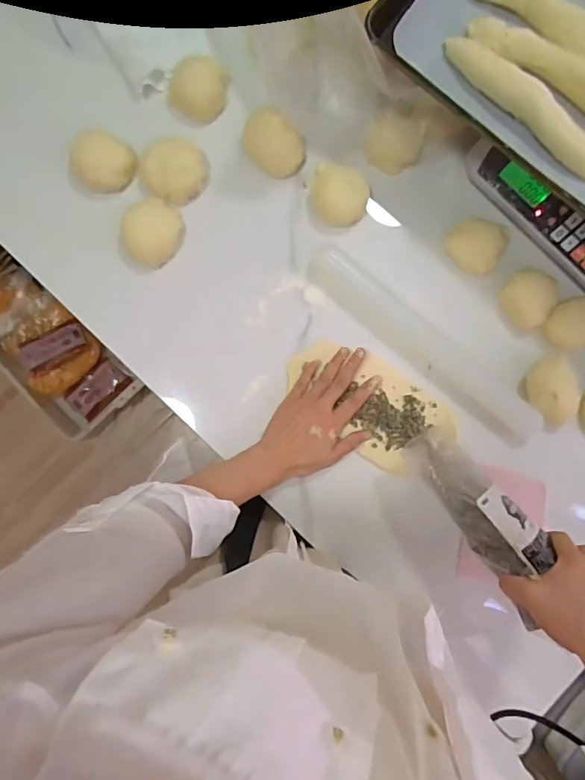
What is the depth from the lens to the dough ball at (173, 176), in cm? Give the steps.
Opposite edges: (137, 172), (209, 172)
Real span across the line of sight: about 8.1 cm
Apparent span = 209 - 137 = 72 px
Focal length: about 490 px
Depth = focal length * real span / apparent span = 490 * 8.1 / 72 = 55.1 cm
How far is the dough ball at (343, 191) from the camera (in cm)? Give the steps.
Opposite edges: (339, 164), (339, 228)
Real span across the line of sight: about 7.3 cm
Apparent span = 228 - 164 = 64 px
Depth = focal length * real span / apparent span = 490 * 7.3 / 64 = 55.9 cm
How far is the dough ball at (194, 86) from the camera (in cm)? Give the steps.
Opposite edges: (199, 55), (199, 124)
Real span across the line of sight: about 7.8 cm
Apparent span = 124 - 55 = 69 px
Depth = focal length * real span / apparent span = 490 * 7.8 / 69 = 55.4 cm
